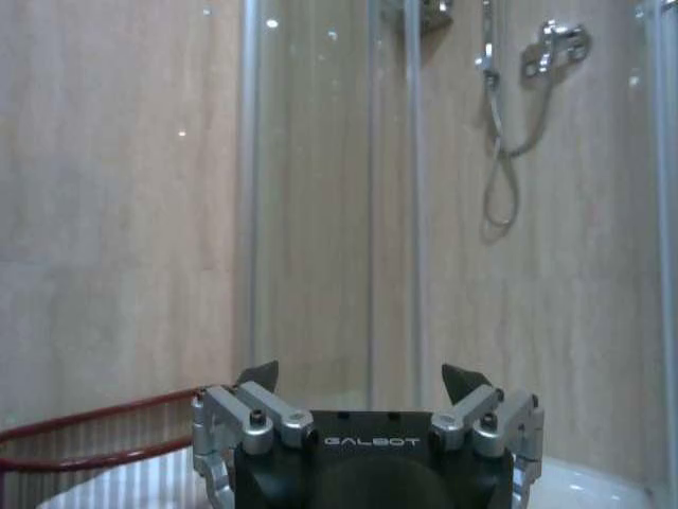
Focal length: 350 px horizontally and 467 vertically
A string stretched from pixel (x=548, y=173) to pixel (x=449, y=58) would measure 55.9 cm.
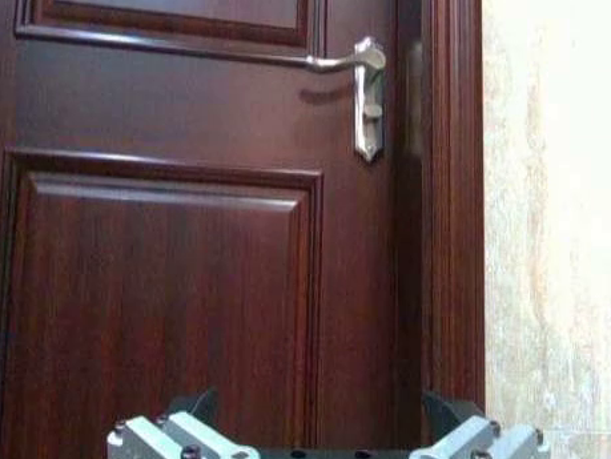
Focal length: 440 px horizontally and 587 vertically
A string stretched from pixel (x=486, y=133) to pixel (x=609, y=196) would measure 19.0 cm.
